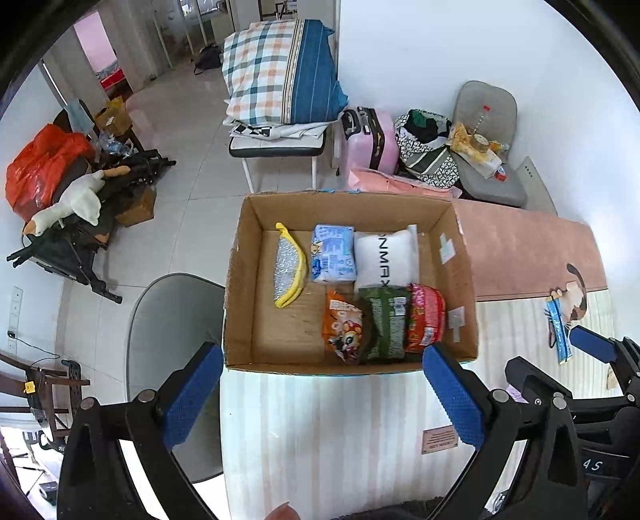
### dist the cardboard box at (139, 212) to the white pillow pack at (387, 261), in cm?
160.2 centimeters

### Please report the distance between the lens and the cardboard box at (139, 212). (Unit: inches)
48.8 inches

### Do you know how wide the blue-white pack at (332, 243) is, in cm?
7.1 centimeters

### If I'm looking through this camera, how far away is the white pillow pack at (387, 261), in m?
0.360 meters

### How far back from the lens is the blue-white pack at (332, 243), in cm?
38.9 centimeters

